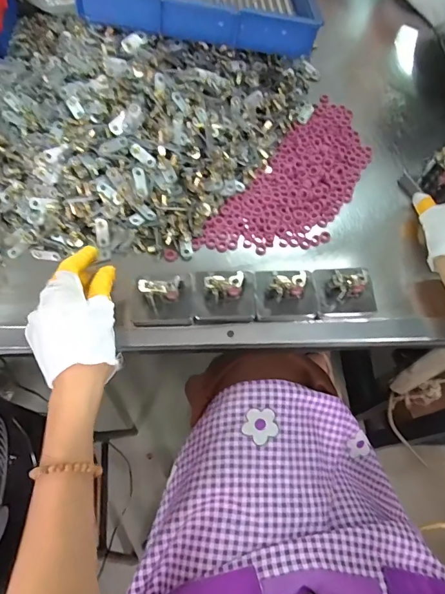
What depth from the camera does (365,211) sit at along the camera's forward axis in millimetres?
505

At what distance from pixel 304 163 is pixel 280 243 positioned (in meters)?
0.120

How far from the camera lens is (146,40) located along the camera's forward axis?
49.9 cm

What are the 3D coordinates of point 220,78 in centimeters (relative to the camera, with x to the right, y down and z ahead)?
(-0.2, -27.8, 52.2)

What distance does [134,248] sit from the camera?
0.474 m

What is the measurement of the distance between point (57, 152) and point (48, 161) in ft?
0.051

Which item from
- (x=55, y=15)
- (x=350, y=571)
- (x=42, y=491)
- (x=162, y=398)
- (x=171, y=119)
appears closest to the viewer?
(x=42, y=491)

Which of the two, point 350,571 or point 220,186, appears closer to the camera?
point 350,571

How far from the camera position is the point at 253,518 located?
15.95 inches

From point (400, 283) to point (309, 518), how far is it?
0.939 feet

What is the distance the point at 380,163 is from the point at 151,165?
0.298 metres

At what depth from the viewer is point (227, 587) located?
377 millimetres

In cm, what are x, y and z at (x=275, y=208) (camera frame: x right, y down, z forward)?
(6.4, -10.6, 49.2)

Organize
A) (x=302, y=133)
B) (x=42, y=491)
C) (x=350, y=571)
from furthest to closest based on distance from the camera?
(x=302, y=133) > (x=350, y=571) > (x=42, y=491)

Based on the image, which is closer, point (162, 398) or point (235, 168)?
point (235, 168)

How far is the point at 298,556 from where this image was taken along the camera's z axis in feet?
1.280

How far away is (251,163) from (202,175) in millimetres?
71

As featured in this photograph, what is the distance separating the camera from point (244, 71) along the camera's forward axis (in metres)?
0.542

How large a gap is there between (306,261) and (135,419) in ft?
2.760

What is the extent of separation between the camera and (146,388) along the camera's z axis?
3.984 ft

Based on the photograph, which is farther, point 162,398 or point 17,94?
point 162,398

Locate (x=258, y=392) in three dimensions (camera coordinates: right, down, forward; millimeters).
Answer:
(41, 106, 455)

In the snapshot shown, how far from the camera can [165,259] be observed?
47.7cm
